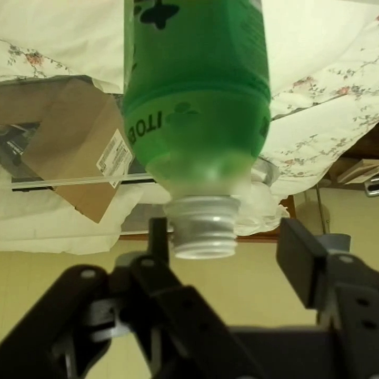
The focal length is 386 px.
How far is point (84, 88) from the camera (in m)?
0.786
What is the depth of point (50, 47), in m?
0.513
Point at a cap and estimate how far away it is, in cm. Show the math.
Pixel: (203, 226)
Endpoints: (201, 195), (201, 259)
Size in the image = 259 − 195 = 64 px
Actual size ≈ 2.6 cm
Distance from the camera = focal length × actual size / size in the image = 386 × 2.6 / 64 = 15.7 cm
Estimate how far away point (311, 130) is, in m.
1.022
